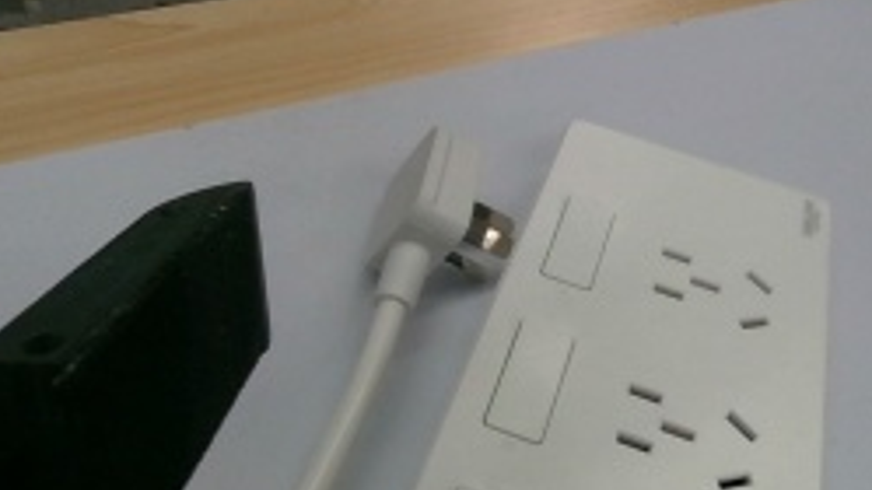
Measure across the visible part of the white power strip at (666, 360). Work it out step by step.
Actual size ≈ 8.8 cm
Edges: (474, 354), (824, 366)
Apparent size = √((824 - 474)² + (366 - 354)²) = 350 px
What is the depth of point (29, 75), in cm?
28.4
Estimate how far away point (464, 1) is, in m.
0.354
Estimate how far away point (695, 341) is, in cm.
19.0
